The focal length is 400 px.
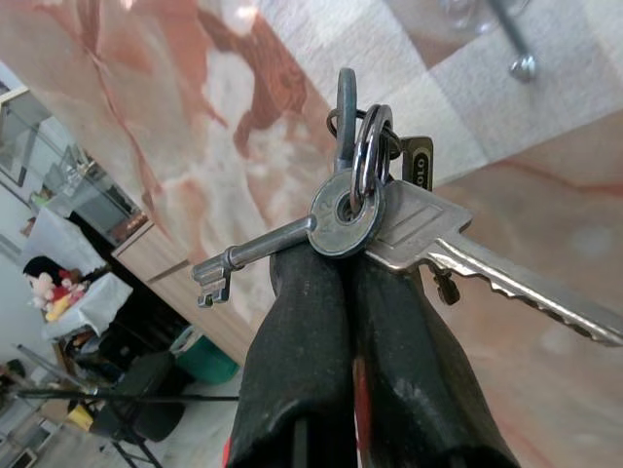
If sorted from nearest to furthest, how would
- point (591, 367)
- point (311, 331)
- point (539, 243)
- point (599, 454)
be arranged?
point (311, 331) → point (539, 243) → point (591, 367) → point (599, 454)

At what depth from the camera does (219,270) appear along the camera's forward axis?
3.69 inches

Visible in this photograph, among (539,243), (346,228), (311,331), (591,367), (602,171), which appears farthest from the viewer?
(591,367)

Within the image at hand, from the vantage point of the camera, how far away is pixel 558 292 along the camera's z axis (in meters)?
0.07

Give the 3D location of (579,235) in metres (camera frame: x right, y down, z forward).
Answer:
(0.081, 0.001, 0.120)

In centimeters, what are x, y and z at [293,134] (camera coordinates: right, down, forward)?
(-0.8, -4.0, 16.2)

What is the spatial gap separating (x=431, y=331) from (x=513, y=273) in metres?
0.02

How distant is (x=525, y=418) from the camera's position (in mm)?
191

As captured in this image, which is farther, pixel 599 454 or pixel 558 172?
pixel 599 454

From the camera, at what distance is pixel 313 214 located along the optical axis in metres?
0.09

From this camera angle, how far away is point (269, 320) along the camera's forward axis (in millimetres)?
70

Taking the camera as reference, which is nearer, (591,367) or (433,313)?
(433,313)

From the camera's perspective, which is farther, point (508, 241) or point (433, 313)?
point (508, 241)

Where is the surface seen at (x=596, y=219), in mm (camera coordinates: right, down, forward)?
(82, -4, 114)

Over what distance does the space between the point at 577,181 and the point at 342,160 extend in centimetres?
6.8

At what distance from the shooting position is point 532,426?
191 mm

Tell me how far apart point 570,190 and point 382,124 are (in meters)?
0.06

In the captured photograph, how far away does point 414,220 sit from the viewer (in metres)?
0.08

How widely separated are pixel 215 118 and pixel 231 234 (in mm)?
72

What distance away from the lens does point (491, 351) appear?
172 mm

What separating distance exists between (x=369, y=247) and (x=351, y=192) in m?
0.01

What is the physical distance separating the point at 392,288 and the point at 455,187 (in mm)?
66

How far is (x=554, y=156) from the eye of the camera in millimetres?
108
